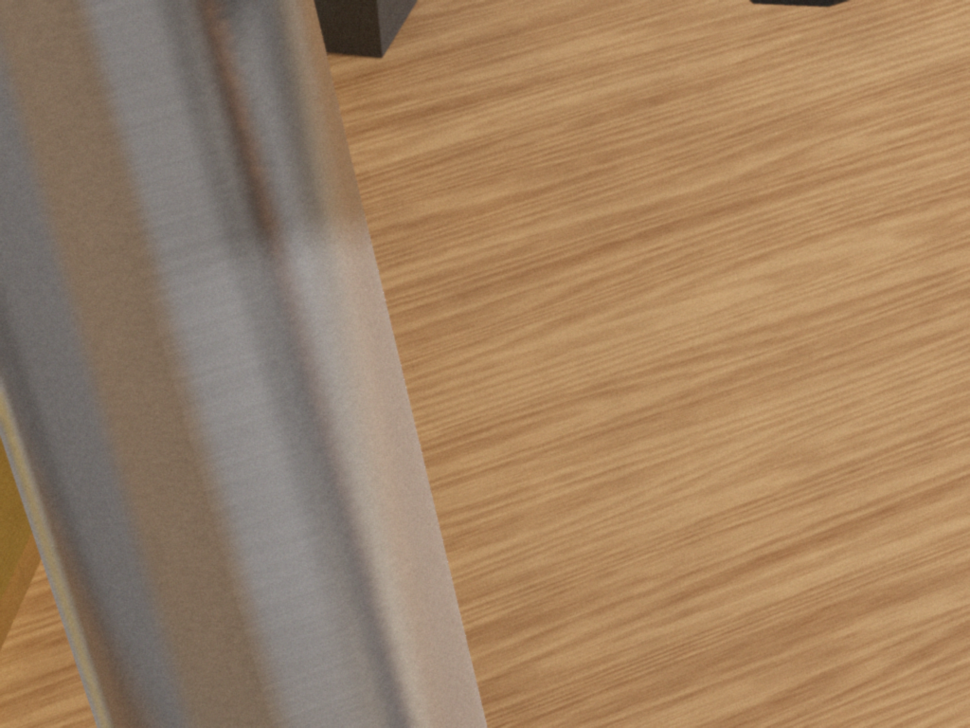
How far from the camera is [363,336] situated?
0.922 ft

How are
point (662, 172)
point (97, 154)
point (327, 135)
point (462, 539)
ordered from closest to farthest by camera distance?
point (97, 154)
point (327, 135)
point (462, 539)
point (662, 172)

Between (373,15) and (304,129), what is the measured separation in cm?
60.3

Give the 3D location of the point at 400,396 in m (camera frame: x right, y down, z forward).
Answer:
(-0.014, 0.005, 0.292)

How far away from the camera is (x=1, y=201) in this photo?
256 mm

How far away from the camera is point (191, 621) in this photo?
278mm

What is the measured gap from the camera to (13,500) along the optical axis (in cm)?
63.5

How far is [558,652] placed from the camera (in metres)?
0.590

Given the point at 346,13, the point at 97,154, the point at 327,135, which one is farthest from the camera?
the point at 346,13

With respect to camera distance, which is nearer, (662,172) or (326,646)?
(326,646)

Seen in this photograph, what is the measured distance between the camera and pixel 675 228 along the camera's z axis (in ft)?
2.484

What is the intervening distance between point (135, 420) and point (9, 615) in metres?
0.367

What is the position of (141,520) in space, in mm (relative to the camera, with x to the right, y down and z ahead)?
(-51, 23, 272)

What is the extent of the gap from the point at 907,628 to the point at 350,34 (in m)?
0.417

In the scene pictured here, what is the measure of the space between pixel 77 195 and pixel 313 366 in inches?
1.71

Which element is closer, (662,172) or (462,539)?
(462,539)

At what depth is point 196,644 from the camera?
28.0 centimetres

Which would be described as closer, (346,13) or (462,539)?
(462,539)

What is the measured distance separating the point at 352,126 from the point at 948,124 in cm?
26.5

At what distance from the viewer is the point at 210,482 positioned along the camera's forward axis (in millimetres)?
269

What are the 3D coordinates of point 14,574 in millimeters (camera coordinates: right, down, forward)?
(-157, 70, 610)

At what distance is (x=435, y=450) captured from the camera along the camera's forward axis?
0.664 m

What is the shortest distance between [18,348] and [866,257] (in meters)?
0.520
